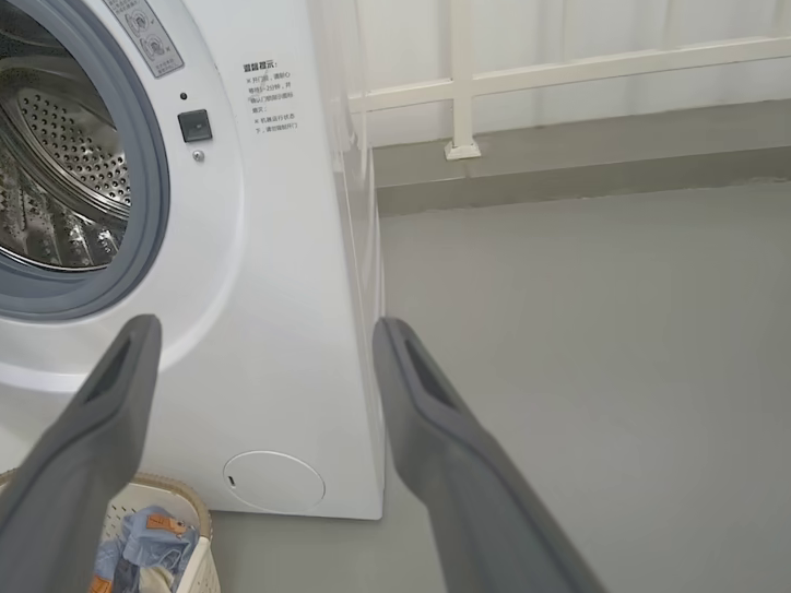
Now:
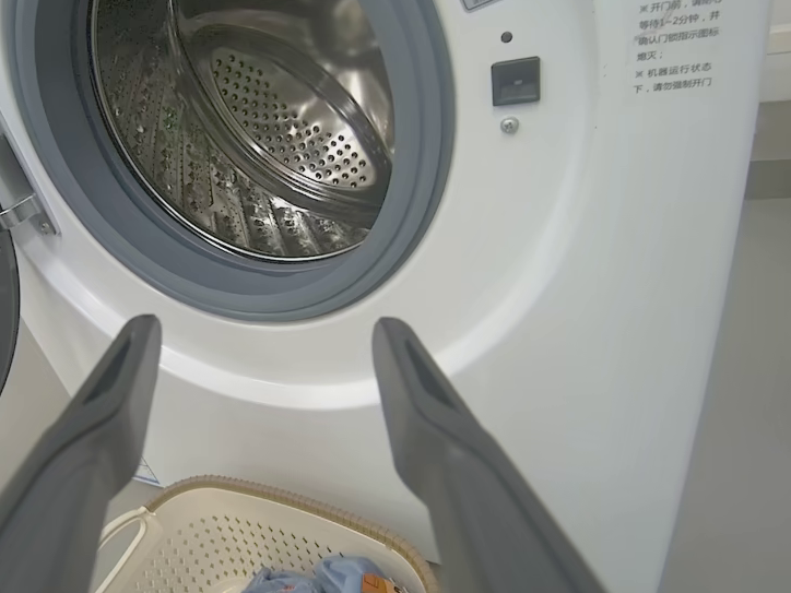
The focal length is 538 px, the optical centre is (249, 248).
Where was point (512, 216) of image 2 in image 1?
[214, 220]
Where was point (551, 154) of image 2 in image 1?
[226, 175]
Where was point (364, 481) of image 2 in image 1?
[154, 448]
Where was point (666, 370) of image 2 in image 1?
[324, 320]
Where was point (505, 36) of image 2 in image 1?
[182, 95]
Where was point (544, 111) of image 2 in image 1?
[217, 146]
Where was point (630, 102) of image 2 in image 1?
[255, 138]
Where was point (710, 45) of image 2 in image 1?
[290, 103]
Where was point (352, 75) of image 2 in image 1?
hidden
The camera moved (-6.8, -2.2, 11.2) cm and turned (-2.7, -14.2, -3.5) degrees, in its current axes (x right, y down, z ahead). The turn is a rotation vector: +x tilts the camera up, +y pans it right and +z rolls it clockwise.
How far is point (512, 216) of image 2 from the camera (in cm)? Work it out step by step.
Same point in image 1: (214, 220)
Lens distortion: small
Corrected for the turn = (214, 220) rotated by (2.7, 14.2, 3.5) degrees = (351, 196)
Shift in x = 351 - 512 = -161 px
Pixels from centre = 351 - 249 = 102 px
Depth = (focal length × move right - pixels from centre × move ahead) / shift = (538 × (-6.8) - 102 × 11.2) / (-161) = (-3658.4 - 1142.4) / (-161) = -4800.8 / (-161) = 29.8 cm
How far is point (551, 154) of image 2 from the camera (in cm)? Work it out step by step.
Same point in image 1: (226, 175)
Lens distortion: small
Corrected for the turn = (226, 175) rotated by (2.7, 14.2, 3.5) degrees = (367, 150)
Shift in x = 367 - 551 = -184 px
Pixels from centre = 367 - 249 = 118 px
Depth = (focal length × move right - pixels from centre × move ahead) / shift = (538 × (-6.8) - 118 × 11.2) / (-184) = (-3658.4 - 1321.6) / (-184) = -4980 / (-184) = 27.1 cm
